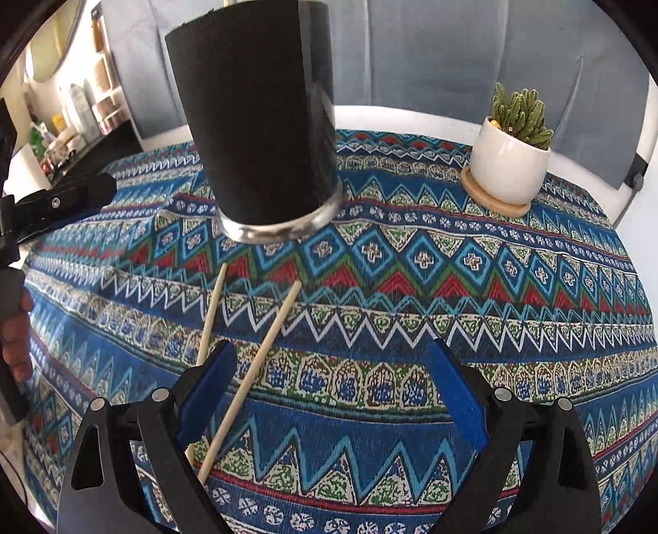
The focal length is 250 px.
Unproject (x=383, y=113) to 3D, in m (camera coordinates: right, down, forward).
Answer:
(0.091, -0.267, 0.354)

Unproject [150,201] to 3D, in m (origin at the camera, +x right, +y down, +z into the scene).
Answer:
(-0.219, -0.088, 0.246)

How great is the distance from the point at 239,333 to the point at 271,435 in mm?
63

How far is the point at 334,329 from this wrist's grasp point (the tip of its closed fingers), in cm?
1.4

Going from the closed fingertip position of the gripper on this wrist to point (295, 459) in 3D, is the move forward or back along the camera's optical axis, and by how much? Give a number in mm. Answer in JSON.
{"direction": "back", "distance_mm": 30}

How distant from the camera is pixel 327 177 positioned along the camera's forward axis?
0.18 metres

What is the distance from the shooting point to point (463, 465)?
88mm

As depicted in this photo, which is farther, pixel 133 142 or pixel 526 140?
pixel 133 142

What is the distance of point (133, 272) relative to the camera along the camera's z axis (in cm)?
17.7

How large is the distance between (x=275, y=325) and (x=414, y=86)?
0.40 meters

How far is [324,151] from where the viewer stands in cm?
16.1

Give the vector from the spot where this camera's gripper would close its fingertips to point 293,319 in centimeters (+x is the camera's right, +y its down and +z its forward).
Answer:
(-2.2, -0.9, 1.7)

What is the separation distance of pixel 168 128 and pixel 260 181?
0.52 metres

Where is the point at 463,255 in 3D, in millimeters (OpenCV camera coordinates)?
(99, -13, 168)

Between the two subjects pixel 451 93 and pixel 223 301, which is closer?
pixel 223 301

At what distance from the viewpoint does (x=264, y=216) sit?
0.578 feet

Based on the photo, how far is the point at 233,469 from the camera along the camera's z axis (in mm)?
95

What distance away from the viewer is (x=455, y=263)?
6.50 inches

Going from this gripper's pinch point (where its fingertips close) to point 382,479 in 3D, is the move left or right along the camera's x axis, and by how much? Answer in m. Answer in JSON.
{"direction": "right", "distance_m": 0.025}

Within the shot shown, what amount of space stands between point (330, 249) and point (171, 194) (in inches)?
8.37

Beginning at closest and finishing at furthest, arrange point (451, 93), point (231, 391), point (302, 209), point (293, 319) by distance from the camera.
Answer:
point (231, 391) → point (293, 319) → point (302, 209) → point (451, 93)

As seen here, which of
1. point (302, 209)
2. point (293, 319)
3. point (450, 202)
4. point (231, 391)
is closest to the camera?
point (231, 391)

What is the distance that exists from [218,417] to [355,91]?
0.45 meters

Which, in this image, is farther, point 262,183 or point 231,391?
point 262,183

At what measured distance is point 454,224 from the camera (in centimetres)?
18.9

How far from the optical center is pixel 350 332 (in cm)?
14.0

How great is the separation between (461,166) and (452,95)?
17.2cm
